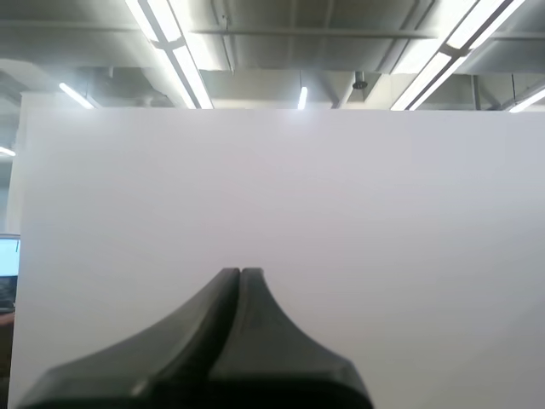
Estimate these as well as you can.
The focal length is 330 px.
How far back from the lens is point x=403, y=384?
A) 0.27 meters B) 2.53 meters C) 1.20 meters D) 0.57 meters
-> D)
Is point x=192, y=290 set back farther from the camera than point x=21, y=25?
A) No B) Yes
-> A)
Please report the distance between the lens and point x=209, y=23.
A) 3.93 meters B) 1.28 meters C) 2.24 meters
-> C)
Measure point x=209, y=23 to point x=192, y=290, straight line.
A) 3.28 meters B) 2.18 meters
-> B)
For this image, determine the depth of point x=524, y=77.
A) 18.05 meters B) 6.42 meters C) 3.83 meters D) 10.76 meters
-> C)
What is the depth value of point x=94, y=202?
A) 0.85 meters B) 0.43 meters C) 0.60 meters D) 1.19 meters
-> C)
Where along the depth axis is point x=453, y=75, counting from the camera?
A) 1.25 meters B) 1.92 meters C) 2.94 meters D) 4.50 meters
-> D)
how far away is point x=453, y=75 from point x=524, y=77
A) 0.50 meters B) 0.87 meters
-> B)
